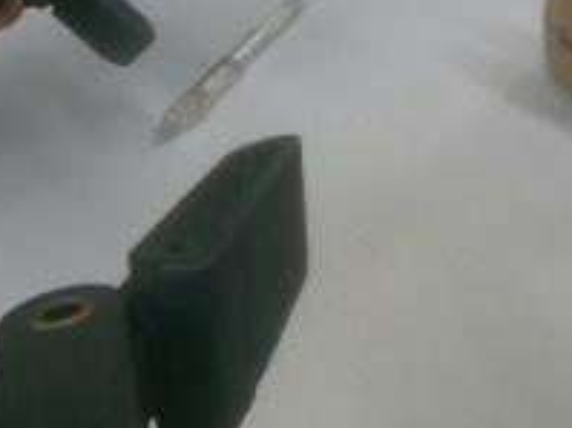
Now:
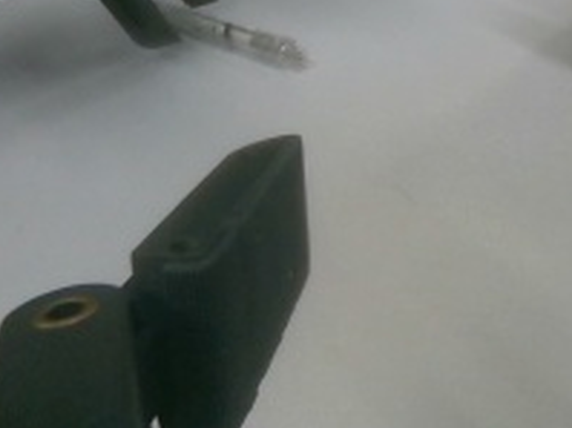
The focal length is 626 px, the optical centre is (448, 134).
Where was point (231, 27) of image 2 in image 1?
[200, 66]
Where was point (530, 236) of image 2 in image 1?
[492, 292]
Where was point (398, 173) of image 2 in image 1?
[363, 224]
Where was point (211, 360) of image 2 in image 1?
on the gripper
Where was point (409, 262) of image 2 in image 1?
[372, 319]
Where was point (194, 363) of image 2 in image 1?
on the gripper
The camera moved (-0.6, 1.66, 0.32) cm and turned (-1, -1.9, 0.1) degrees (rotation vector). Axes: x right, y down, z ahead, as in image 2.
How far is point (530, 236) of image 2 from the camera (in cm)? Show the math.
In image 1: (492, 292)
Lens distortion: small
With the camera's turn undone = (492, 292) rotated by (1, 1.9, -0.1) degrees = (513, 281)
Parallax in y = 281 - 236 = 45 px
Pixels from centre = 281 - 134 = 147 px
Depth = (focal length × move down - pixels from centre × move ahead) / parallax = (626 × 1.66 - 147 × 0.32) / 45 = (1039.16 - 47.04) / 45 = 992.12 / 45 = 22.0 cm
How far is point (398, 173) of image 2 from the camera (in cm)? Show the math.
In image 1: (363, 224)
Lens distortion: small
With the camera's turn undone = (363, 224) rotated by (1, 1.9, -0.1) degrees = (384, 213)
Parallax in y = 213 - 173 = 40 px
Pixels from centre = 213 - 134 = 79 px
Depth = (focal length × move down - pixels from centre × move ahead) / parallax = (626 × 1.66 - 79 × 0.32) / 40 = (1039.16 - 25.28) / 40 = 1013.88 / 40 = 25.3 cm
